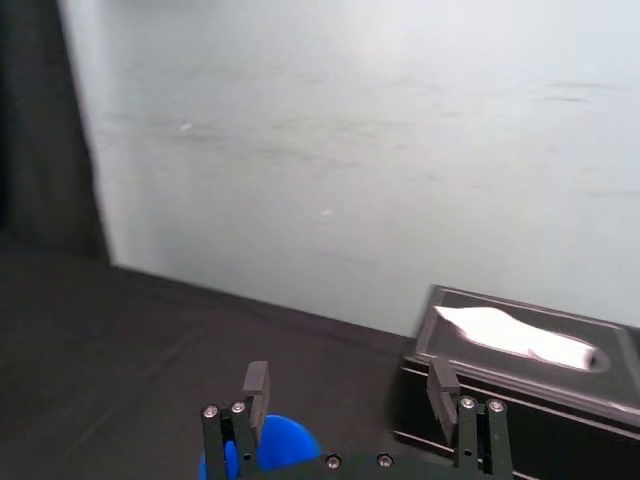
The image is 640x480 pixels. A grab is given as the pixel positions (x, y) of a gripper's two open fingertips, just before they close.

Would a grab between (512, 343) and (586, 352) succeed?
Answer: No

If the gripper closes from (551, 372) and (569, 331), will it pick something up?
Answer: Yes

